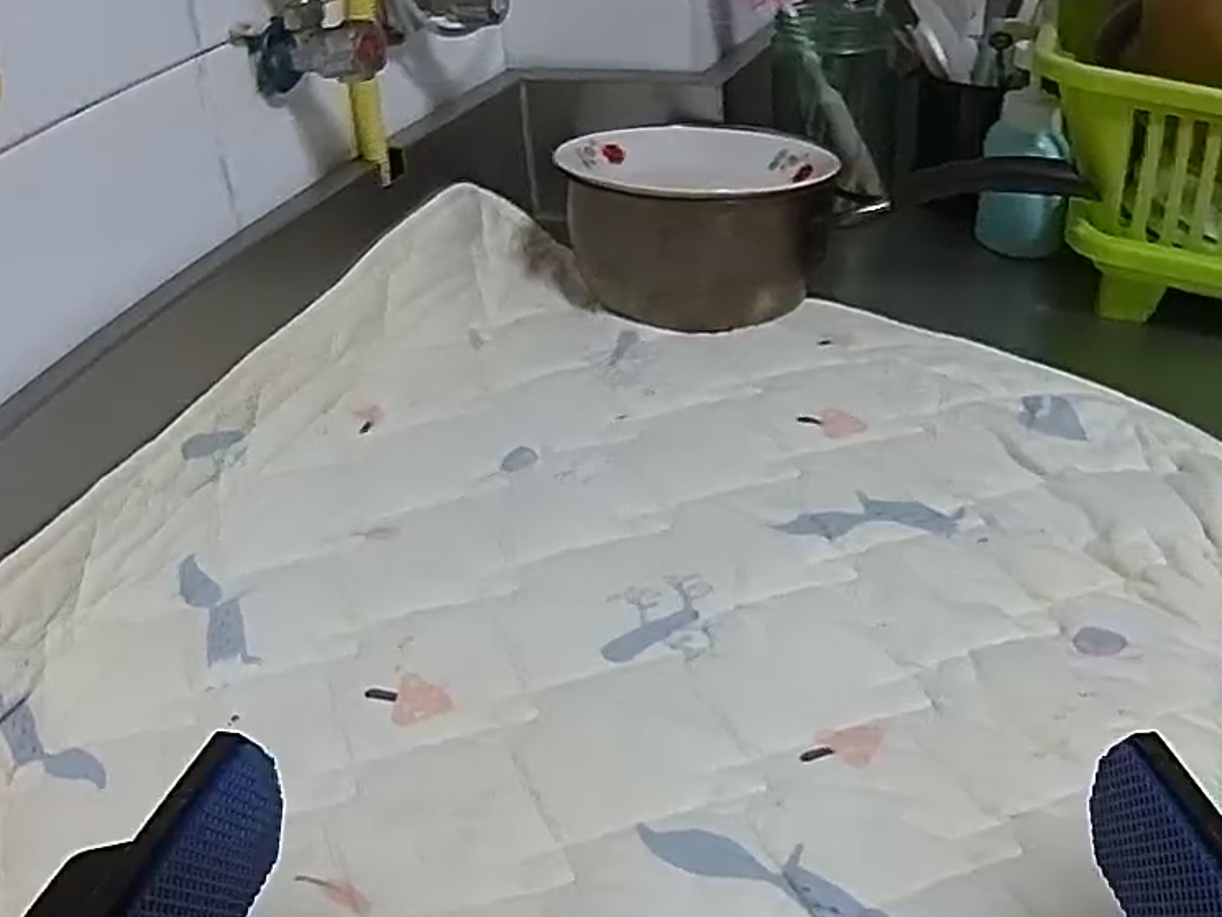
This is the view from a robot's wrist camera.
The span of the pot at (690,222) from edge to edge is 201 mm.
The distance from the camera to the basket at (1219,193) is 570 mm.
